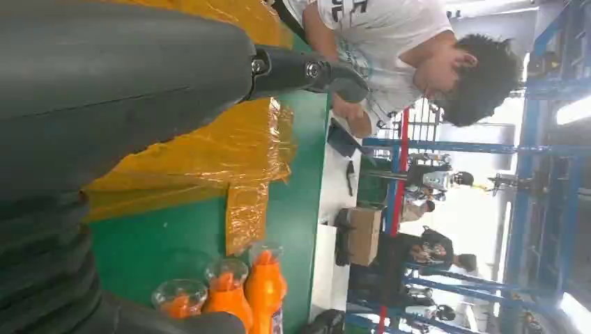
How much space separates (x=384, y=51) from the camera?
0.79 m

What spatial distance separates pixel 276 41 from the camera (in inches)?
21.81

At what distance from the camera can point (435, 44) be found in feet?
2.44

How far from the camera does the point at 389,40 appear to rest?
0.76 metres

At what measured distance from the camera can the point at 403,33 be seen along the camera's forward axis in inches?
28.90

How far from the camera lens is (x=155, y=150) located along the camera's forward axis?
1.059ft

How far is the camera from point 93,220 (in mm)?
275

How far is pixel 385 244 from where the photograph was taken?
1.85 m
